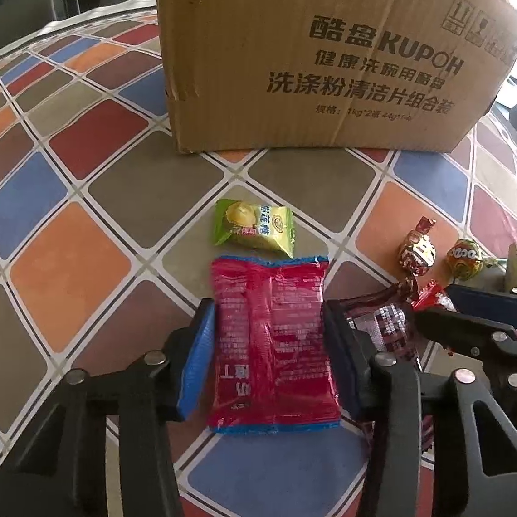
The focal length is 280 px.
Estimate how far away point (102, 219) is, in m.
0.14
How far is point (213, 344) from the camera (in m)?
0.10
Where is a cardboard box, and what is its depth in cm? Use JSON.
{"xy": [299, 36], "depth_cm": 10.4}
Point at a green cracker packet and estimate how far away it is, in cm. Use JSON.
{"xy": [251, 225], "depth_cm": 13.2}
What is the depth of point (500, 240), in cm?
17.4
